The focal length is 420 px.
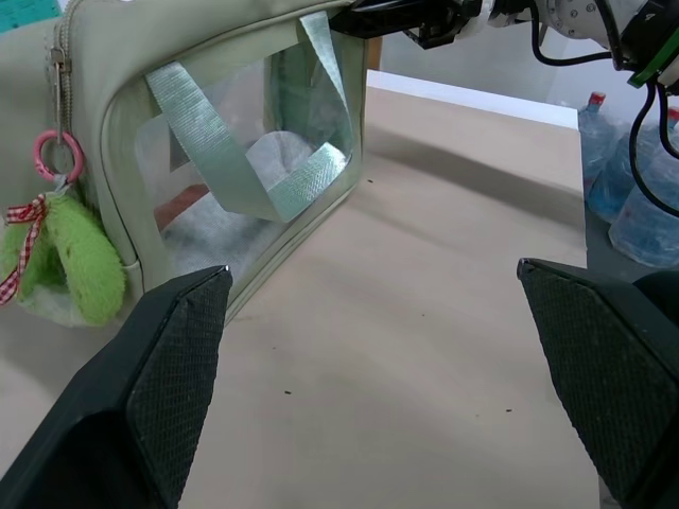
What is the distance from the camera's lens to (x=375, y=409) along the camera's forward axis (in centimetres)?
21.1

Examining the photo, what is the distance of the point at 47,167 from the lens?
177 millimetres

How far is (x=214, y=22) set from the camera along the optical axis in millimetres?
193

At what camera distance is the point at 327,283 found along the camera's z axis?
0.282 m

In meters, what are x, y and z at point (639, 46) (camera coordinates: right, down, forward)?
(0.211, -0.146, 0.292)

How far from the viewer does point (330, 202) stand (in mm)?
354

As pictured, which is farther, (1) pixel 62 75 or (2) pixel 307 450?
(2) pixel 307 450

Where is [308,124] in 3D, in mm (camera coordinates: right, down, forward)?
(-25, -100, 323)

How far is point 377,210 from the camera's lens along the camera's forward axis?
0.355 meters

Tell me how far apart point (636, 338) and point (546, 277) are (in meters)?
0.028

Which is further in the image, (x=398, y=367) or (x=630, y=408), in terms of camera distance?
(x=398, y=367)

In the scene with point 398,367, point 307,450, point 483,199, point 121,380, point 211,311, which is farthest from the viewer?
point 483,199

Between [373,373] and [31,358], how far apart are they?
18.4 centimetres

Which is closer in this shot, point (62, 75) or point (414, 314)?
point (62, 75)

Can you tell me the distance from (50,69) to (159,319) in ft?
0.495

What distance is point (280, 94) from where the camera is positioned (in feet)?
1.045

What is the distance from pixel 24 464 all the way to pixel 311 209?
0.289 m

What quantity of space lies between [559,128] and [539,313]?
0.538 meters

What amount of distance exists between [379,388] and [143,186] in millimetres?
151

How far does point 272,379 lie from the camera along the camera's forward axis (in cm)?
22.1

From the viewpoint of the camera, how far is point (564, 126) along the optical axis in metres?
0.550

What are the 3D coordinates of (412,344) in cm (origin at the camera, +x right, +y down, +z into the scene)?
(4.2, 5.4, 24.5)

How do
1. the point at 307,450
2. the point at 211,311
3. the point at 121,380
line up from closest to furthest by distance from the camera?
1. the point at 121,380
2. the point at 211,311
3. the point at 307,450
